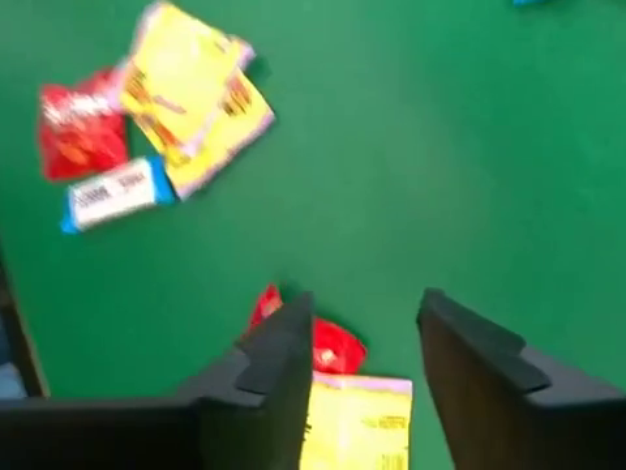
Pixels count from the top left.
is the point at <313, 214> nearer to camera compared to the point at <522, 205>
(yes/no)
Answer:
No
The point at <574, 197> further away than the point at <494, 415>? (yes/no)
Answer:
Yes
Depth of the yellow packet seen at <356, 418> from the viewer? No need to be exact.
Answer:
Approx. 232 mm
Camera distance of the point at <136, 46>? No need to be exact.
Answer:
Approx. 279 mm
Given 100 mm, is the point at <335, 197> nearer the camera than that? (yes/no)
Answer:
No
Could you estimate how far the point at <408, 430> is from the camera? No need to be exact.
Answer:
Approx. 228 mm
